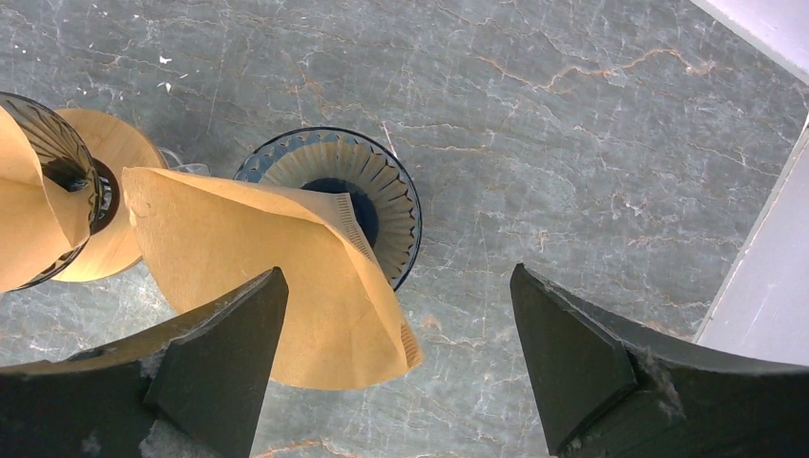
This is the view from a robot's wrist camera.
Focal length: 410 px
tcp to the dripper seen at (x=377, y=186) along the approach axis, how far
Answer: 0.075 metres
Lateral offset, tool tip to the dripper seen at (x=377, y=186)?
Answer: 0.012 metres left
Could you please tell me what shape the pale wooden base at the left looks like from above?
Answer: Round, like a disc
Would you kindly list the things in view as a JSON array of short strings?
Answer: ["brown paper coffee filters", "dark translucent ribbed drippers", "round wooden base", "black gripper fingers", "grey marbled surface", "white edging"]
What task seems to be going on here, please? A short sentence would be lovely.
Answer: The gripper seems to be placing a paper filter into a coffee dripper.
